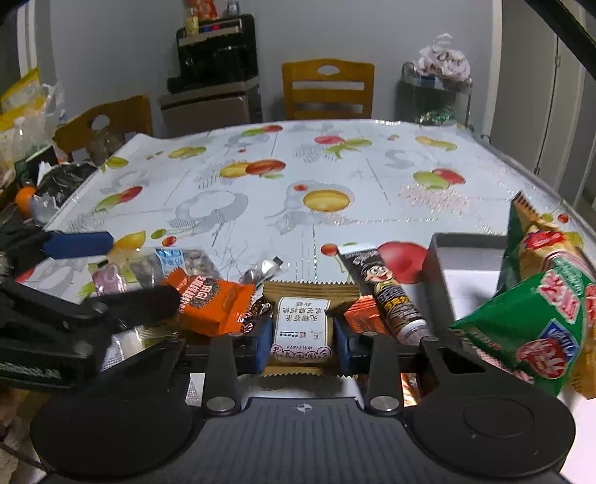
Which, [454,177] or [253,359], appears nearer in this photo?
[253,359]

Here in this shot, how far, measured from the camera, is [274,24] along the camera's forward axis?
1.006 meters

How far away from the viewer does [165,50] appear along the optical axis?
104.0 cm

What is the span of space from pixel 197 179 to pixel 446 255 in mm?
355

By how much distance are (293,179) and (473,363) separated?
13.24 inches

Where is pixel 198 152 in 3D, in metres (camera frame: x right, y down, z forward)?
(-0.207, -0.201, 0.491)

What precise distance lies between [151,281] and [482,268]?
10.99 inches

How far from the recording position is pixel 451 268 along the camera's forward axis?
21.7 cm

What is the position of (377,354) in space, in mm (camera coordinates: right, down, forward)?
(23, 31, 81)

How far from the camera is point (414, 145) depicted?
0.471 m

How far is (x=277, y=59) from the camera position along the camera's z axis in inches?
44.52

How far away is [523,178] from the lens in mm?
338

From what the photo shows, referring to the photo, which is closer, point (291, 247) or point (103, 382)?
point (103, 382)

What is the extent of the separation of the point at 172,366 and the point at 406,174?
15.13 inches

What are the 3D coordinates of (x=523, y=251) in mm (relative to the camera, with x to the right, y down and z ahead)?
(139, -2, 136)

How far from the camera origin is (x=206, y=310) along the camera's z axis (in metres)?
0.165

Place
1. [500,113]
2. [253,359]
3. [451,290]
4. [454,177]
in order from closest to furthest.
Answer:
[253,359] → [451,290] → [454,177] → [500,113]

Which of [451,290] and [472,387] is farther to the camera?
[451,290]

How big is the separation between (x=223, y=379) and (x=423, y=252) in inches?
8.90

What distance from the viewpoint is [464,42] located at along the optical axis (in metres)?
0.975

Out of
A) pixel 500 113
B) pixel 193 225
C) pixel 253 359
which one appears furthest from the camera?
pixel 500 113

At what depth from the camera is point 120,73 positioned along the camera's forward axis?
1.064m

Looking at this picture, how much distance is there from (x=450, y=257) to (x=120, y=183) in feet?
1.737
